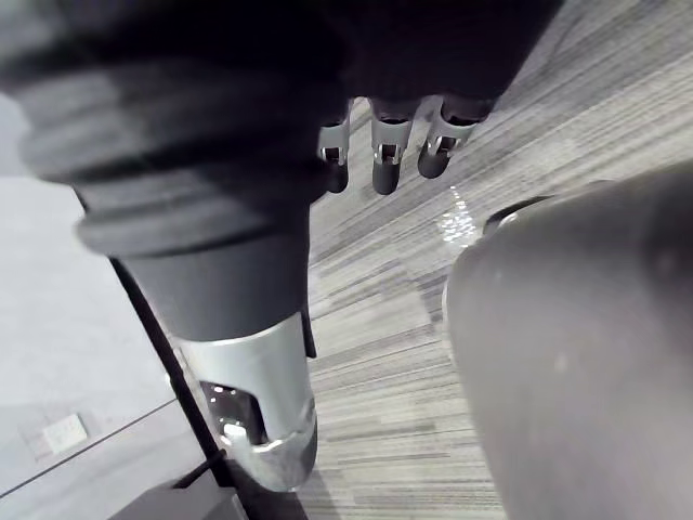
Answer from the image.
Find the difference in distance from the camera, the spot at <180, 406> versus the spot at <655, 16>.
Roughly 0.788 m.
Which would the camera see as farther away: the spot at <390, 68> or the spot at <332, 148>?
The spot at <332, 148>.
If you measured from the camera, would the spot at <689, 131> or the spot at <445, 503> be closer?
The spot at <689, 131>.
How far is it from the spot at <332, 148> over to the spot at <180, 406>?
Roughly 1.274 m.
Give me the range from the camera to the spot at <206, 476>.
Roughly 0.976 m.
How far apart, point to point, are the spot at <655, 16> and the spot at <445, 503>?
Roughly 0.809 m.
